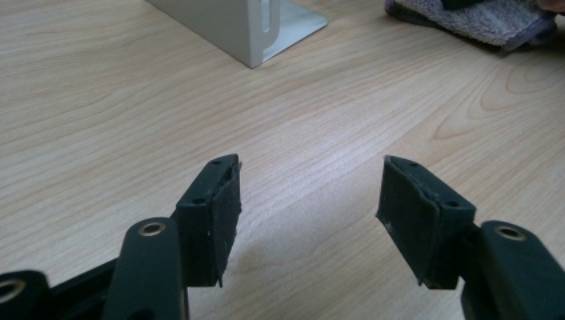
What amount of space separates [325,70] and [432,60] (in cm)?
7.9

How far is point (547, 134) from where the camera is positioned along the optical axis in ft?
0.540

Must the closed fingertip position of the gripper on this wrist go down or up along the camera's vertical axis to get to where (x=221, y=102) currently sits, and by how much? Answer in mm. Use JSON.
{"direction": "up", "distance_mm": 42}

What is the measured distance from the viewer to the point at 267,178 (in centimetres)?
14.0

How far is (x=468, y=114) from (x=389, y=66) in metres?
0.059

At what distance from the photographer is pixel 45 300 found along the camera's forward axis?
0.175 ft

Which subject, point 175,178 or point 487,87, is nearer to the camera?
point 175,178

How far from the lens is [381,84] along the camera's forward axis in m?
0.186

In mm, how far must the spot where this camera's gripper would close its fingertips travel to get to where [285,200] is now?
23

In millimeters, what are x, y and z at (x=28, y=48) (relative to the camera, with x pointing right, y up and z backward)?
(-172, 76, -195)

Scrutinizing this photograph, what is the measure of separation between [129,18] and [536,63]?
30.6cm

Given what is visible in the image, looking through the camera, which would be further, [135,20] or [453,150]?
[135,20]

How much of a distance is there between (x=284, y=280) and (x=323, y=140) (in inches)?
2.95

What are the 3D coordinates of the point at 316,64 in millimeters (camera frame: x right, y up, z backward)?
(23, 65, -197)

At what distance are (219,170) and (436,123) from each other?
136 mm

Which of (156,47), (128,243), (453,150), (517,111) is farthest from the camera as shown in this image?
(156,47)

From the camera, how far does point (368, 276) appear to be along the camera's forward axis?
0.371ft

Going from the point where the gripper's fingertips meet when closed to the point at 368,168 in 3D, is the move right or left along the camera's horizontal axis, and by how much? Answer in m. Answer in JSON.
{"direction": "right", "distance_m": 0.033}

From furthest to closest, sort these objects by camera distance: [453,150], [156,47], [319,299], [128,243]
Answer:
[156,47]
[453,150]
[319,299]
[128,243]

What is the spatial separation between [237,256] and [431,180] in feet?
0.252

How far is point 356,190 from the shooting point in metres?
0.137

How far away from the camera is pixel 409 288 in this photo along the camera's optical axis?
111 millimetres

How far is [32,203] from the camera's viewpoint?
0.127 m

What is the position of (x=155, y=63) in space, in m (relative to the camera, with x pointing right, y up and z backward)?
(-0.085, 0.064, -0.191)

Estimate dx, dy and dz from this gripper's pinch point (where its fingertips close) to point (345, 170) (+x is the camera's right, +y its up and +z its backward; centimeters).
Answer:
(2.2, 0.3, -3.1)

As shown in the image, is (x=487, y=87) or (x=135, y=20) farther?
(x=135, y=20)

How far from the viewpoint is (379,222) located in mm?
128
